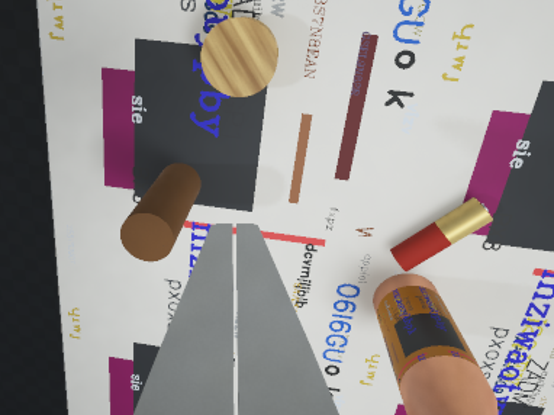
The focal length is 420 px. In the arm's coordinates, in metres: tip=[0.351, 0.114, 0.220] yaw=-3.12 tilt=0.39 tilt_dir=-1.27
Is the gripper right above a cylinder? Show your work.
Cylinder: pixel (240, 57)
Where the gripper would land: (258, 122)
Offset right in the picture ≈ -0.009 m
Offset up in the picture ≈ 0.045 m
Picture right, in the arm's axes = (cos(yaw), sin(yaw)) = (cos(-3.12), sin(-3.12)) = (-1.000, -0.022)
Picture up, in the arm's axes = (-sin(yaw), cos(yaw)) = (0.022, -1.000)
Move = offset right * picture right + offset up * picture up = -0.009 * (-1.000, -0.022) + 0.045 * (0.022, -1.000) = (0.010, -0.045) m
Target = tip + move = (0.351, 0.114) + (0.010, -0.045) = (0.361, 0.069) m
Length of the move = sqrt(0.010^2 + (-0.045)^2) = 0.046 m
Lined up (within 0.02 m)? 0.046 >= 0.02, so no
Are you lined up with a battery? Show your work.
Battery: pixel (441, 234)
Where the gripper would land: (258, 122)
Offset right in the picture ≈ 0.124 m
Offset up in the picture ≈ -0.068 m
Picture right, in the arm's axes = (cos(yaw), sin(yaw)) = (cos(-3.12), sin(-3.12)) = (-1.000, -0.022)
Picture up, in the arm's axes = (-sin(yaw), cos(yaw)) = (0.022, -1.000)
Move = offset right * picture right + offset up * picture up = 0.124 * (-1.000, -0.022) + (-0.068) * (0.022, -1.000) = (-0.125, 0.065) m
Target = tip + move = (0.351, 0.114) + (-0.125, 0.065) = (0.226, 0.179) m
Length of the move = sqrt((-0.125)^2 + 0.065^2) = 0.141 m
Lined up (within 0.02 m)? 0.141 >= 0.02, so no
